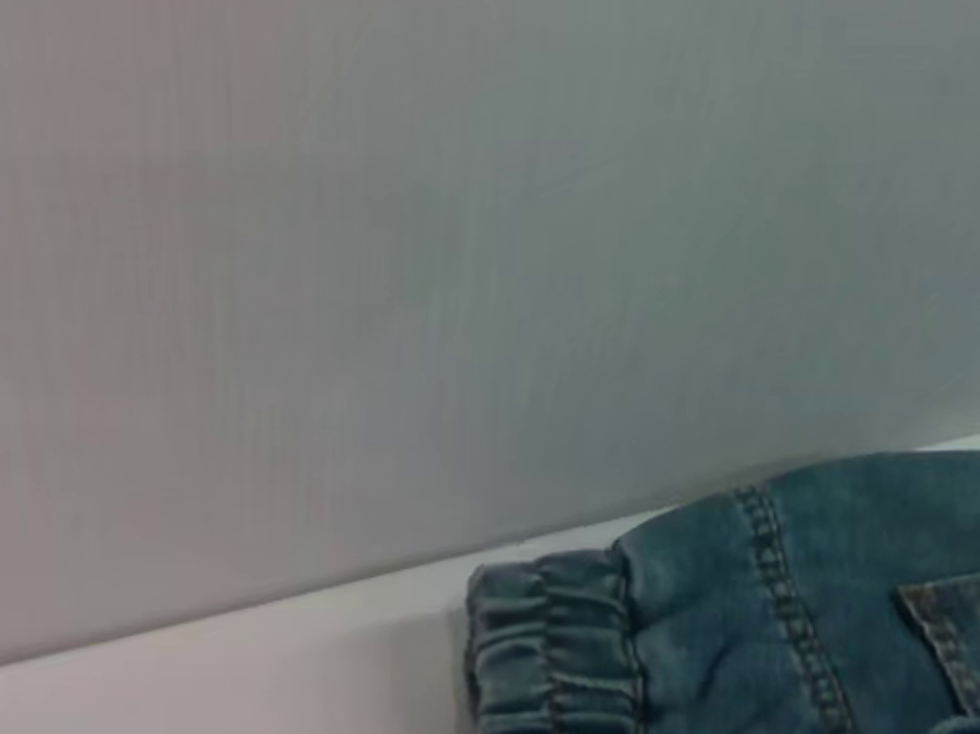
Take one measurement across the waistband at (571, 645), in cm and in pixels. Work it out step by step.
Actual size: about 4.6 cm
Edges: (466, 645), (632, 645)
Size in pixels = 632 - 466 = 166 px
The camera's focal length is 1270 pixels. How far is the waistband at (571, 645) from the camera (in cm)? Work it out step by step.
Depth = focal length * actual size / size in pixels = 1270 * 4.6 / 166 = 35.2 cm
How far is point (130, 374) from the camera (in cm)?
28.9
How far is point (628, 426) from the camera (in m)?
0.369
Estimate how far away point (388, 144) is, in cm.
27.1
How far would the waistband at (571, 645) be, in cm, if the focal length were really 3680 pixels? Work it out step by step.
Depth = focal length * actual size / size in pixels = 3680 * 4.6 / 166 = 102.0 cm
